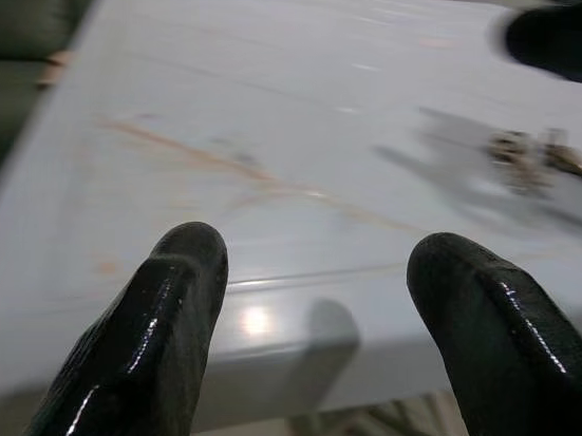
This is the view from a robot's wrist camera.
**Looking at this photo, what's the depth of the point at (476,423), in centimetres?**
7.5 centimetres

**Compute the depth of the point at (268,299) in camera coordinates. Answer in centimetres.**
15.6 centimetres

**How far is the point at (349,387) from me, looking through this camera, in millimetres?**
158 millimetres

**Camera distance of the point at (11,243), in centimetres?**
16.2 centimetres

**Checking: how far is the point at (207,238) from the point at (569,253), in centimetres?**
17.7 centimetres

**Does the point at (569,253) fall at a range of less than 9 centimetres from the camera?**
no

